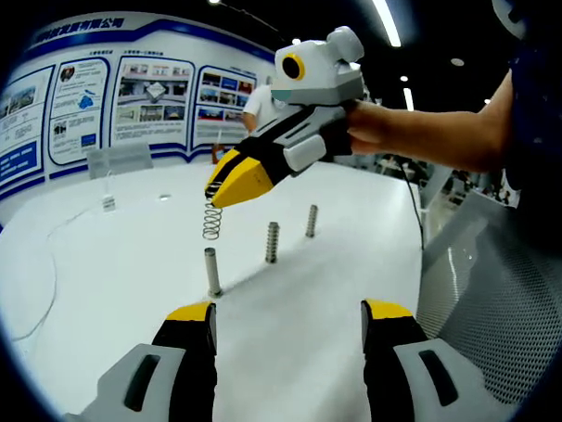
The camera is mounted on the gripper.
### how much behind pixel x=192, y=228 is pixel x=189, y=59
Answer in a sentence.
Relative to pixel x=192, y=228, pixel x=189, y=59 is further back by 1267 mm.

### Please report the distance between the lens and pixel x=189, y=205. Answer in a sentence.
In camera coordinates, pixel x=189, y=205 has a depth of 436 mm.

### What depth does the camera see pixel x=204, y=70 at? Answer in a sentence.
The picture puts pixel x=204, y=70 at a depth of 1814 mm.

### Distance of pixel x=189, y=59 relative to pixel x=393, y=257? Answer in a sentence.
Going straight from pixel x=393, y=257 to pixel x=189, y=59 covers 2586 mm.

